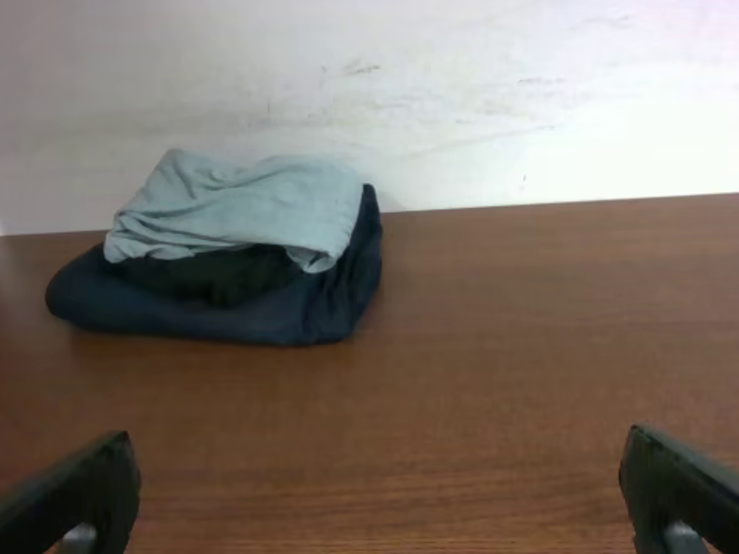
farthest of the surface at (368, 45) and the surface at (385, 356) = The surface at (368, 45).
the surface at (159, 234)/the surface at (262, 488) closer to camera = The surface at (262, 488).
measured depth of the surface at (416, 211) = 621 mm.
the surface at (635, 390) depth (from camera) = 329 mm.
